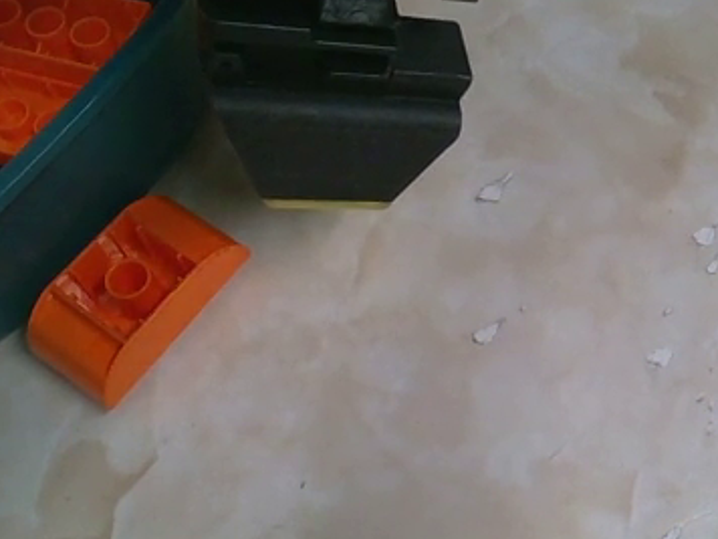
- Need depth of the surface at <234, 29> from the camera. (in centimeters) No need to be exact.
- 17 cm.
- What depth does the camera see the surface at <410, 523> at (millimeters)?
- 219 mm.
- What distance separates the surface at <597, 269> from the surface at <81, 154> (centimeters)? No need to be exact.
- 16 cm.
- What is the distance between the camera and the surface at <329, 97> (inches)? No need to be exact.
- 8 in.
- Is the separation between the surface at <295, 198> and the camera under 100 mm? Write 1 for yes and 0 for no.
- 0
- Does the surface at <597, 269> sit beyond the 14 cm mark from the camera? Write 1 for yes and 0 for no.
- 1
